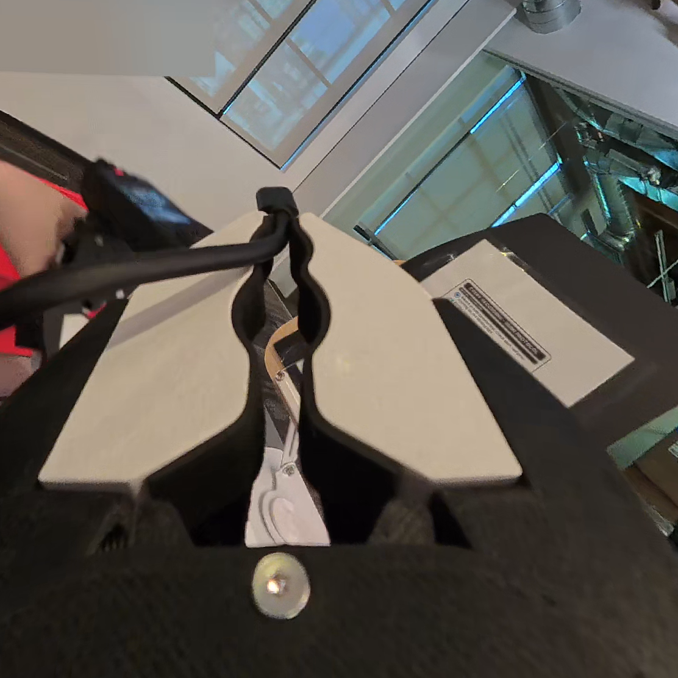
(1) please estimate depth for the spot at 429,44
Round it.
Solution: 341 centimetres
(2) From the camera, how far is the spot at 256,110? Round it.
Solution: 320 centimetres
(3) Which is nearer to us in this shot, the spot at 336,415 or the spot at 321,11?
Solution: the spot at 336,415
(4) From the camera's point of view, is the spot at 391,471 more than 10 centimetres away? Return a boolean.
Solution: false
